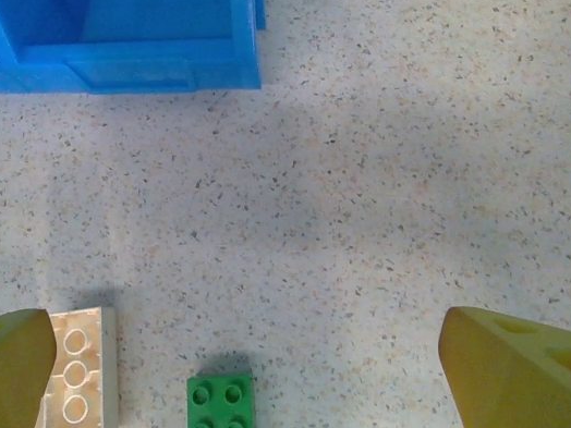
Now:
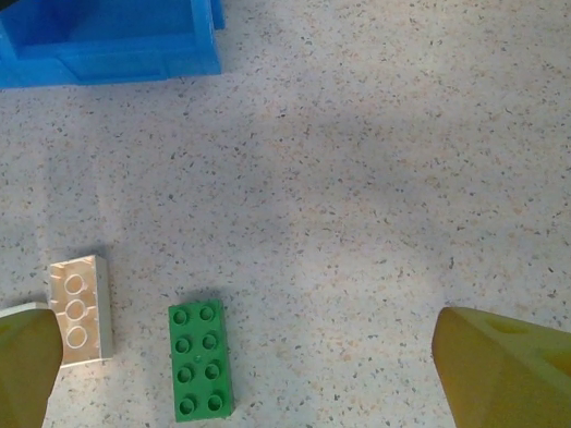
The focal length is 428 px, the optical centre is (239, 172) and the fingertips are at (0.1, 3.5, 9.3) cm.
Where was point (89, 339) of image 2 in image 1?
[91, 411]
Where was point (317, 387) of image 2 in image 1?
out of view
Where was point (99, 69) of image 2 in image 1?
[115, 76]
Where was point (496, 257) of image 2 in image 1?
out of view
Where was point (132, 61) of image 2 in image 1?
[154, 69]
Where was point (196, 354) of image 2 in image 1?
out of view
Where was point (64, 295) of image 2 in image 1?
[63, 354]
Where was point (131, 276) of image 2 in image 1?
[143, 329]
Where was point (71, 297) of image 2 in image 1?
[71, 358]
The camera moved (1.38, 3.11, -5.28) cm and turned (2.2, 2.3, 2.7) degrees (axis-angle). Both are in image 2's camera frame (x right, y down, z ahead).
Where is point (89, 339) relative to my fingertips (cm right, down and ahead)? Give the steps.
Same point in image 1: (91, 411)
Lens distortion: small
Corrected for the turn = (91, 411) rotated by (-2.2, -2.3, -2.7) degrees = (80, 444)
Shift in y = 444 - 339 = 105 px
Pixels from centre = 444 - 172 = 272 px
Depth = (focal length * move down - pixels from centre * move ahead) / shift = (428 * 3.11 - 272 * (-5.28)) / 105 = (1331.08 - (-1436.16)) / 105 = 2767.24 / 105 = 26.4 cm
Right of the camera = (x - centre x) * depth / focal length = (89 - 239) * 26.4 / 428 = -9.3 cm
Down from the camera = (y - centre y) * depth / focal length = (339 - 172) * 26.4 / 428 = 10.3 cm
Offset = (right, down, depth) - fingertips = (-9.3, 10.3, 26.4) - (0.1, 3.5, 9.3) = (-9.4, 6.8, 17.1) cm
Would closing now pinch that exact spot? no
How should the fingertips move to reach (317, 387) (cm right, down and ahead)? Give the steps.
Same point in image 1: out of view, so can't triangulate
Depth ~ 25.2 cm
Right of the camera ~ 4.7 cm
Down from the camera ~ 12.8 cm
Offset = (right, down, depth) - fingertips = (4.7, 12.8, 25.2) - (0.1, 3.5, 9.3) = (4.6, 9.3, 15.9) cm
Would closing now pinch that exact spot? no
